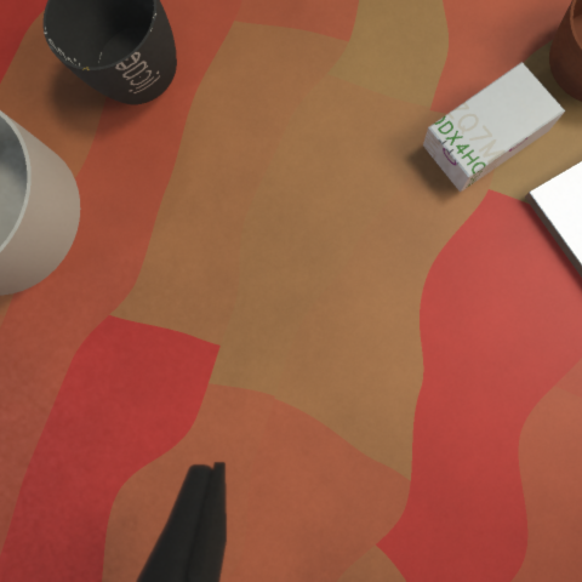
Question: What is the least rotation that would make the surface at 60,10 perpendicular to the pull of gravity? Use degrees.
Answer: 89

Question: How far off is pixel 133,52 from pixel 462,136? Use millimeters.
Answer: 164

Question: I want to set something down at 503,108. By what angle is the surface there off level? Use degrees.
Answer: 0

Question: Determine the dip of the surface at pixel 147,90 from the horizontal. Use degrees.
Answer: 79

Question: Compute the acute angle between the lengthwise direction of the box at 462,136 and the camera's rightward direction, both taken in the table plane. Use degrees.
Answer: 34

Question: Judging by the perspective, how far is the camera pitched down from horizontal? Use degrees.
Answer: 79

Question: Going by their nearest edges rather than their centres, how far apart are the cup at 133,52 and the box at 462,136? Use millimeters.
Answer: 142

